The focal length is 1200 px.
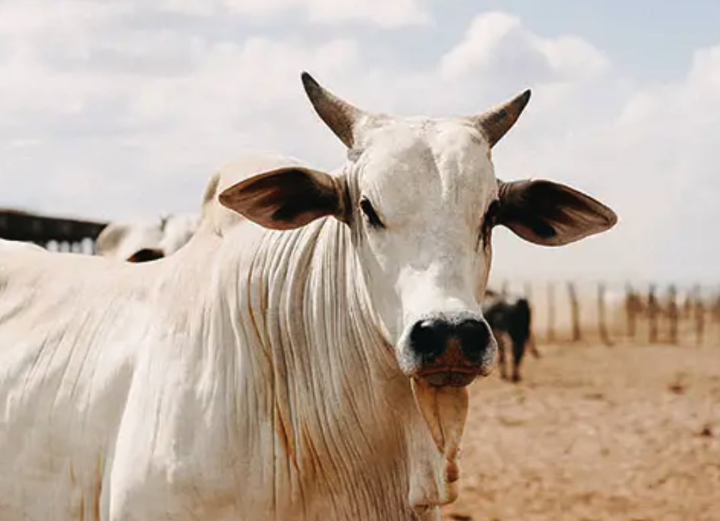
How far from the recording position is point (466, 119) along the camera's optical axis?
3229 millimetres

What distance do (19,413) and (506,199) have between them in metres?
1.56

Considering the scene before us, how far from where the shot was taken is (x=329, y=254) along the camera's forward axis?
3289 mm

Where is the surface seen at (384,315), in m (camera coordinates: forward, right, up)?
(3.01, 0.06, -0.14)

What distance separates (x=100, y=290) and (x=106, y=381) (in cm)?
40

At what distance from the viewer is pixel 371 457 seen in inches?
128

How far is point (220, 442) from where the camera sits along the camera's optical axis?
3.18 meters

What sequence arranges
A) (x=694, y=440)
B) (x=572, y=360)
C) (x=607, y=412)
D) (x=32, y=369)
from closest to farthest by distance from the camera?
1. (x=32, y=369)
2. (x=694, y=440)
3. (x=607, y=412)
4. (x=572, y=360)

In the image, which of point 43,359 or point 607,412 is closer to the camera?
point 43,359

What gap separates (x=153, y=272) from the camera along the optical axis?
3.66 meters

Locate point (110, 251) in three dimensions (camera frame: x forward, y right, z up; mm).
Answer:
(8133, -1692, 61)

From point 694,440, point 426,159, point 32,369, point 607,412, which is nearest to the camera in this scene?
point 426,159

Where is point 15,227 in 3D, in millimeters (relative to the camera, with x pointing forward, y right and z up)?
(12062, -3466, 333)

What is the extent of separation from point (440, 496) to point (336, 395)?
390 millimetres

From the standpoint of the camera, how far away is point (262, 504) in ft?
10.4

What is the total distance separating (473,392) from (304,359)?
13.1 m

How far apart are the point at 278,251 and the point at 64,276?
2.98 feet

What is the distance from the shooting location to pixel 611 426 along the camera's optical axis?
11883 millimetres

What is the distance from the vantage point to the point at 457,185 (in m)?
2.97

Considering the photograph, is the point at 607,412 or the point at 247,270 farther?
the point at 607,412

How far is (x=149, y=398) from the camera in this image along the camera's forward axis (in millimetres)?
3287

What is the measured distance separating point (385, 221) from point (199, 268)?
77 cm

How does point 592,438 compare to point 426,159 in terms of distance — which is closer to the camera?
point 426,159
